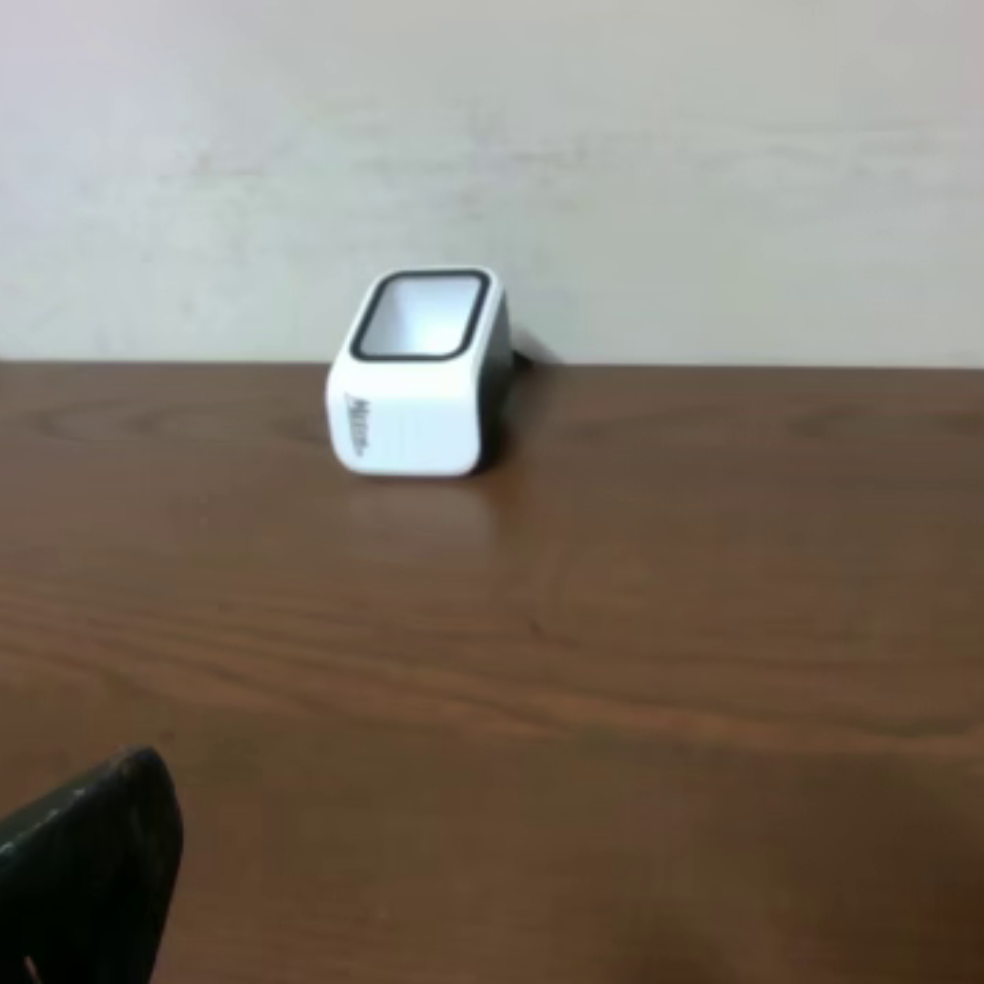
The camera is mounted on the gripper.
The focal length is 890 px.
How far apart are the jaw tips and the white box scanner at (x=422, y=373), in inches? about 15.8 in
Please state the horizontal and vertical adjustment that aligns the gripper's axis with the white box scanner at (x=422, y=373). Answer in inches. left 3.9 in and down 2.7 in
